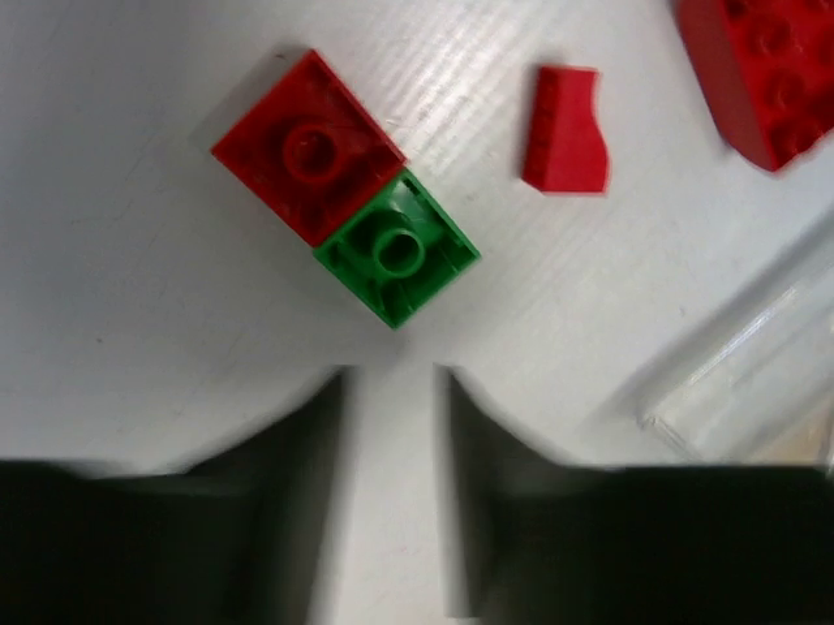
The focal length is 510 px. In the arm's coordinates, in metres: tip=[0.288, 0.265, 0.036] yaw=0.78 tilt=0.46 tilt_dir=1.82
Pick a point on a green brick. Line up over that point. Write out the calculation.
Green brick: at (400, 250)
Where the gripper would land: (382, 338)
Gap right in the image ≈ 0.003 m
Gap up in the image ≈ 0.038 m
Image right, in the arm's axes = (cos(yaw), sin(yaw)) = (cos(0.78), sin(0.78)) = (0.711, 0.703)
Image up, in the arm's axes = (-sin(yaw), cos(yaw)) = (-0.703, 0.711)
Move = gap right * image right + gap up * image up = 0.003 * (0.711, 0.703) + 0.038 * (-0.703, 0.711) = (-0.025, 0.029) m
Target = tip + move = (0.288, 0.265) + (-0.025, 0.029) = (0.263, 0.294) m
Distance to move = sqrt((-0.025)^2 + 0.029^2) = 0.038 m
Lined up already (within 0.02 m)? 0.038 >= 0.02, so no
